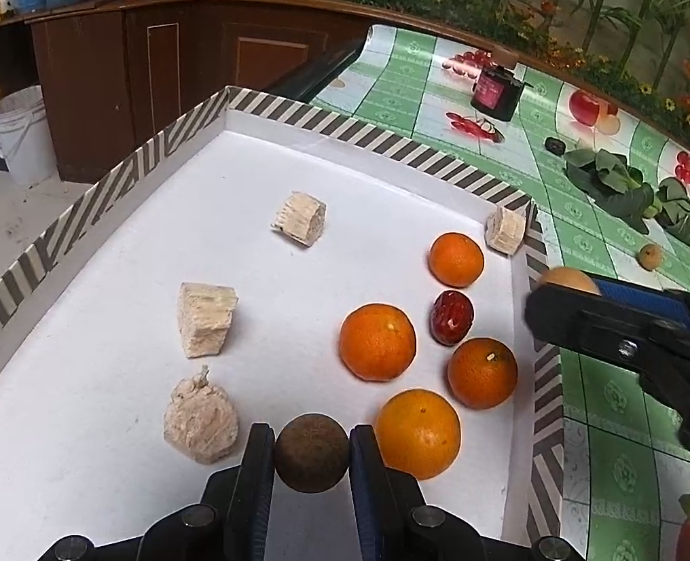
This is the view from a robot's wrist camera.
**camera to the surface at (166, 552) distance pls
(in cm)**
5.8 cm

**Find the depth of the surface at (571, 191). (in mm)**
383 mm

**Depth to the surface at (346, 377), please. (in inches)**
6.8 in

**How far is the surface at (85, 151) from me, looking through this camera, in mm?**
1316 mm

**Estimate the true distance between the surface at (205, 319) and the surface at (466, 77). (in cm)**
55.5 cm

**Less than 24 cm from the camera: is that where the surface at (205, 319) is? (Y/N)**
Y

